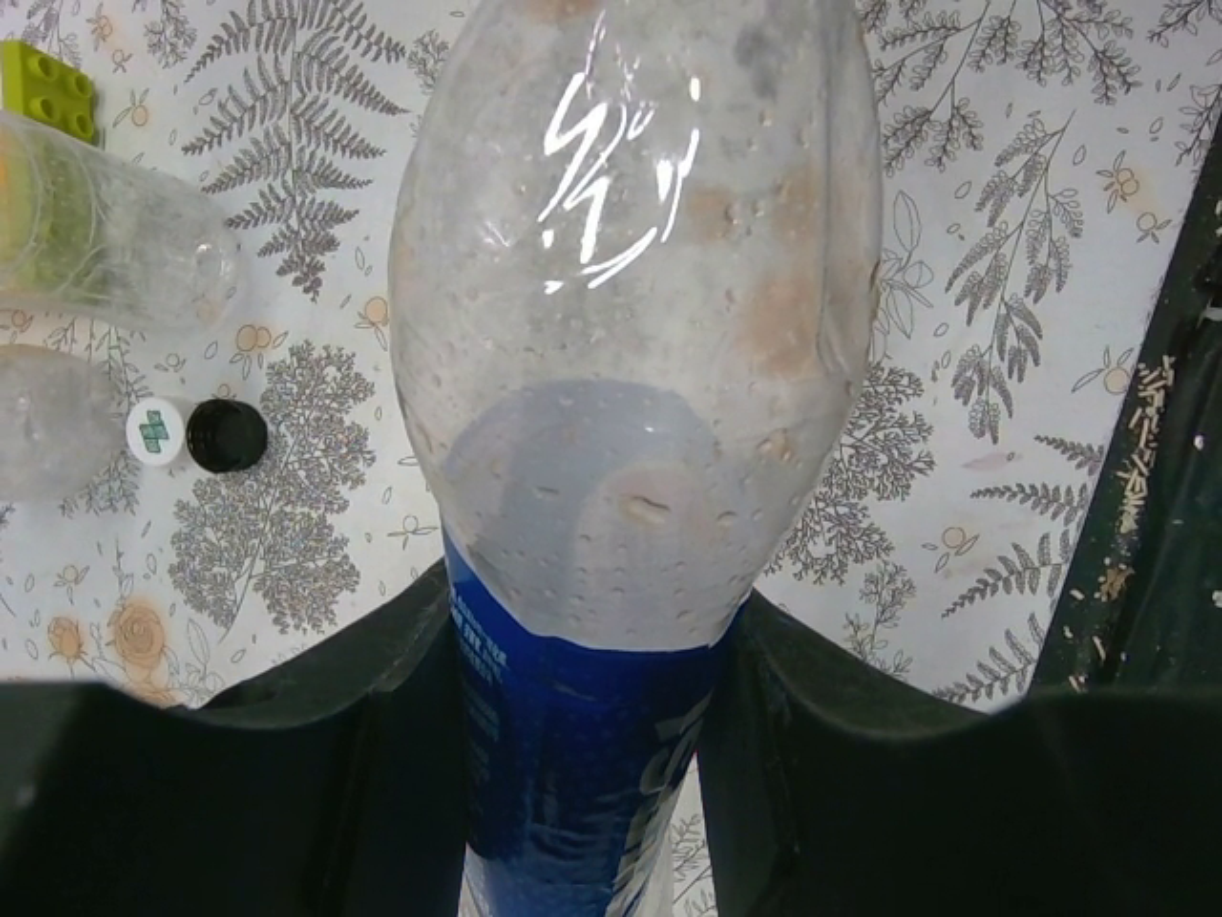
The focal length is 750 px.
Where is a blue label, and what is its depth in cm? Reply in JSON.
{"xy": [583, 734], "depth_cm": 9.0}
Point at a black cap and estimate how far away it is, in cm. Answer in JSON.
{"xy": [226, 430], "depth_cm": 31.1}
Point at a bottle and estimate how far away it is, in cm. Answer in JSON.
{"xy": [634, 247], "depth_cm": 7.1}
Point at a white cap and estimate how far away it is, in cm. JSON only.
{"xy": [159, 419], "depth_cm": 30.7}
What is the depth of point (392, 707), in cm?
7.2
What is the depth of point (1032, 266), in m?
0.250
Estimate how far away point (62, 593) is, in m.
0.335
